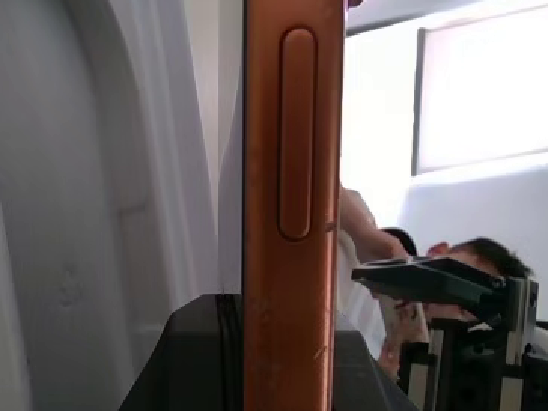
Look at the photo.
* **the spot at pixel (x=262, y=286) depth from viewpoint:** 60 mm
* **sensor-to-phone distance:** 62 mm
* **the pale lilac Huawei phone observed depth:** not in the image
